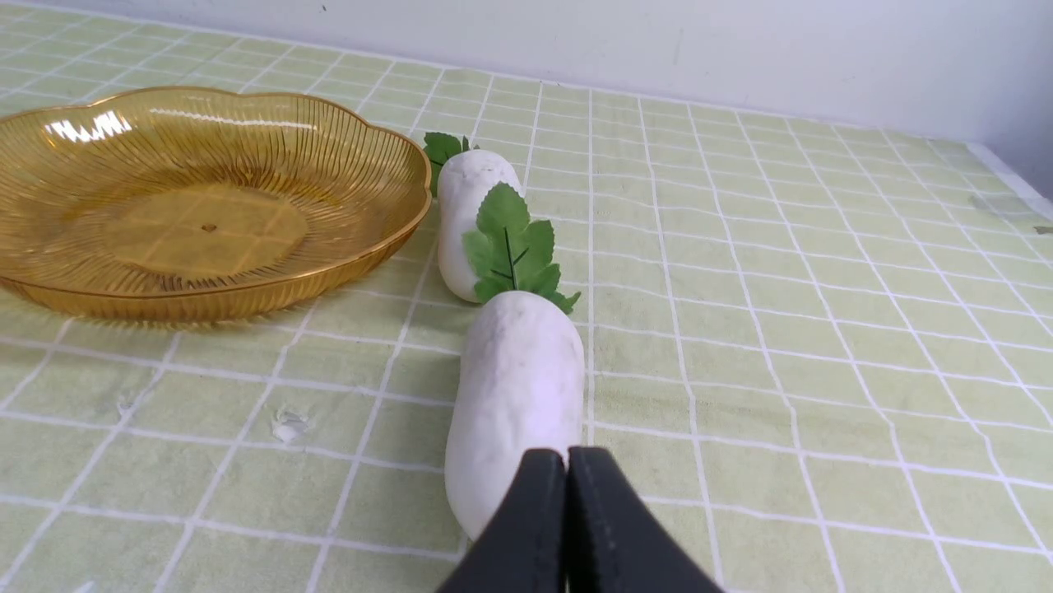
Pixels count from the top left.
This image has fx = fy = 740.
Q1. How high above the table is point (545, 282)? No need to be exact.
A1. It's 33 mm up.

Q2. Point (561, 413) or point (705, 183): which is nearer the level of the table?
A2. It's point (705, 183).

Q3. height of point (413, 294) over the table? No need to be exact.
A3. Its height is 0 mm.

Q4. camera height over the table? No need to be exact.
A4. It's 228 mm up.

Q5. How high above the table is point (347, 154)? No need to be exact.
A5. It's 17 mm up.

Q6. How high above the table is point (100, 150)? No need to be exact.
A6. It's 20 mm up.

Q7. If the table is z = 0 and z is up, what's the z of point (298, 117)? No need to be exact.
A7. It's 30 mm up.

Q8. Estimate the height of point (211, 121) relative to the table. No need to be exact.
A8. Its height is 25 mm.

